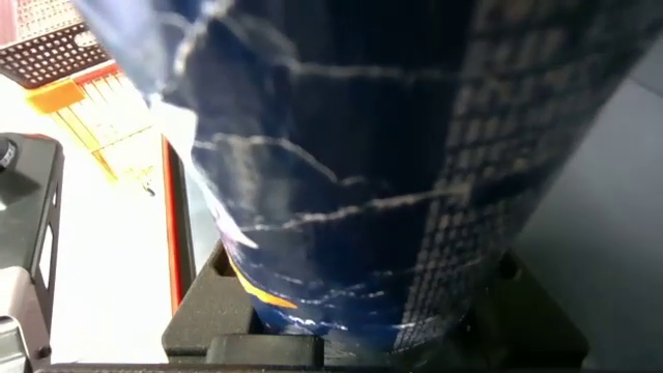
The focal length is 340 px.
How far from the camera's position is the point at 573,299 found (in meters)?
0.148

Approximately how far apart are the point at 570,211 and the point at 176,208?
21.1 centimetres

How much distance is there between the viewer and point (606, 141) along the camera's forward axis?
7.86 inches

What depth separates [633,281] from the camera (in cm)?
15.0

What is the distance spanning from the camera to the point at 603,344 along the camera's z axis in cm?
13.7

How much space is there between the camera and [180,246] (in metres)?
0.174

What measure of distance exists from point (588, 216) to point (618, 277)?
33 millimetres

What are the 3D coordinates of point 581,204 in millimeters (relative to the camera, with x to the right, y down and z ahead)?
(132, 10, 176)

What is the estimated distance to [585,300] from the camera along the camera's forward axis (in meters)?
0.147

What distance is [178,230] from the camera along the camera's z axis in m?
0.180

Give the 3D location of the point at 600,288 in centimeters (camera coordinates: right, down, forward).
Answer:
(12.1, 4.6, 14.9)

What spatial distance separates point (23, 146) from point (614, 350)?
56.5 cm

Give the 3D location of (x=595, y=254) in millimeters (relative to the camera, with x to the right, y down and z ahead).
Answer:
(126, 33, 159)

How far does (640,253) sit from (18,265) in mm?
477

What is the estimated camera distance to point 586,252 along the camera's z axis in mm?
160

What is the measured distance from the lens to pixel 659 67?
208 mm

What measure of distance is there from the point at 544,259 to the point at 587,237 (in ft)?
0.085

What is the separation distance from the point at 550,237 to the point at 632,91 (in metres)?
0.137
